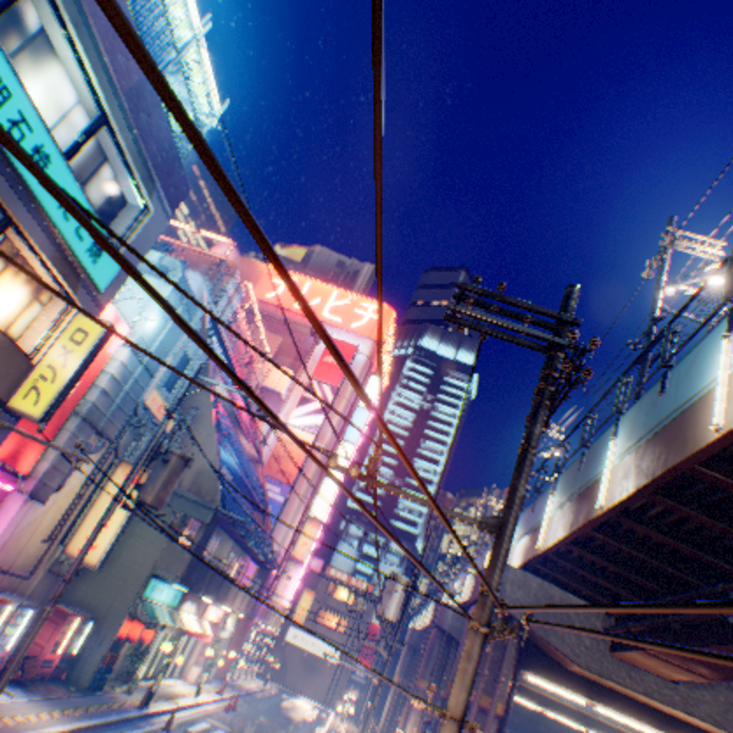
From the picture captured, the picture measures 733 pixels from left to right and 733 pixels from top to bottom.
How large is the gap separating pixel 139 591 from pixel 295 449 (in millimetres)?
24345

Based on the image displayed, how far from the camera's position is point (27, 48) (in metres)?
9.62

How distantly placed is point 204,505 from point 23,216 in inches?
584

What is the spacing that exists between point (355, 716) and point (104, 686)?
47194 millimetres

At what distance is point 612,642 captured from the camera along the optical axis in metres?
18.9

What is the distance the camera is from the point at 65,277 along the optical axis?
11.6 meters

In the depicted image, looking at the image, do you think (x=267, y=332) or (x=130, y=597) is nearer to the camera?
(x=130, y=597)

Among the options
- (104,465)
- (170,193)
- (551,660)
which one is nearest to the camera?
(170,193)

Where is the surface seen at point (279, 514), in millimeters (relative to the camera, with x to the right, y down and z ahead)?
(-6760, 11424, 43465)

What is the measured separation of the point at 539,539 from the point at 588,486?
3593mm

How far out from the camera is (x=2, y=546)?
15.4 m

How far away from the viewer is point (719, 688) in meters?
18.6

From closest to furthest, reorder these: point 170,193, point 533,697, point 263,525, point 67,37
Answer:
point 67,37 < point 170,193 < point 533,697 < point 263,525

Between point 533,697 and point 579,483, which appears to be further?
point 533,697

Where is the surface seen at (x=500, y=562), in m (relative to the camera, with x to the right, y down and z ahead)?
(1.53, 2.24, 6.54)

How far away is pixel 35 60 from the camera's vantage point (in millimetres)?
9869

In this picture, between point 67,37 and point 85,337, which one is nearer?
point 67,37

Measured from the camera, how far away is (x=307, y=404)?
154 feet

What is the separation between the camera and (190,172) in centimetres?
7705

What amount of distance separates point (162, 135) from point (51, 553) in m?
13.4

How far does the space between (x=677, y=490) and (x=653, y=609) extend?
35.5 feet

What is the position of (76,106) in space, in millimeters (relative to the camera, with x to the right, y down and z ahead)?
(-5862, -5252, 11065)

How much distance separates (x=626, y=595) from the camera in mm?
17473
